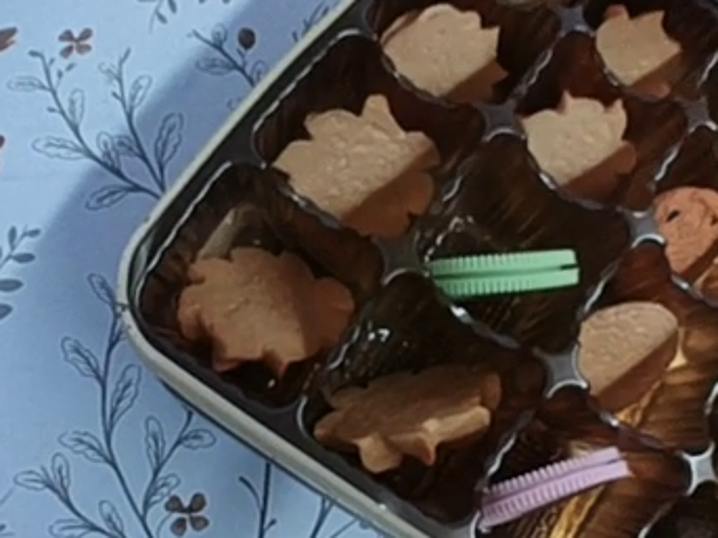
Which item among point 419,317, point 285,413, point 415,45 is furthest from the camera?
point 415,45

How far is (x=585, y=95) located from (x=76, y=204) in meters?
0.148

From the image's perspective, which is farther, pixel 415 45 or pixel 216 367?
pixel 415 45

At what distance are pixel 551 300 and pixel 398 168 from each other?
49 mm

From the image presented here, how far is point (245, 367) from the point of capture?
157 mm

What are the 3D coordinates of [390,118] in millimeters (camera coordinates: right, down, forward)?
(7, -37, 174)

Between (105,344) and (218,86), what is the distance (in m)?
0.085

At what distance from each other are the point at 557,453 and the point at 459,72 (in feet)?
0.339

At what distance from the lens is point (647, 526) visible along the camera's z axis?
150 millimetres

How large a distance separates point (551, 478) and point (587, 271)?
5.2cm

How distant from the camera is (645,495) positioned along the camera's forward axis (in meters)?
0.154

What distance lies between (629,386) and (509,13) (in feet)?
0.352

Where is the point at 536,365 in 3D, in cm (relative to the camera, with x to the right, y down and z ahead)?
(3.9, 2.1, 15.1)

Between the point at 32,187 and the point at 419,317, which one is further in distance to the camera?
the point at 32,187

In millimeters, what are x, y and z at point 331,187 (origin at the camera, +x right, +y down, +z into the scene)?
(-7, -19, 169)

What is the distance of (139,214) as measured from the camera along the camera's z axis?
19.9 centimetres

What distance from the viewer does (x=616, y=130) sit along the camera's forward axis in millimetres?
187

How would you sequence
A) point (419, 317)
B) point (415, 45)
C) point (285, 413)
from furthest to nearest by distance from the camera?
point (415, 45)
point (419, 317)
point (285, 413)

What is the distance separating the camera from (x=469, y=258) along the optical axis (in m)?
0.168

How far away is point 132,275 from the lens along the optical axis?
5.58 inches

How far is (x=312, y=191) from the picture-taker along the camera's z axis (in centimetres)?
16.7

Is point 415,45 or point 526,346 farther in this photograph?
point 415,45

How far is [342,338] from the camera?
0.154 meters
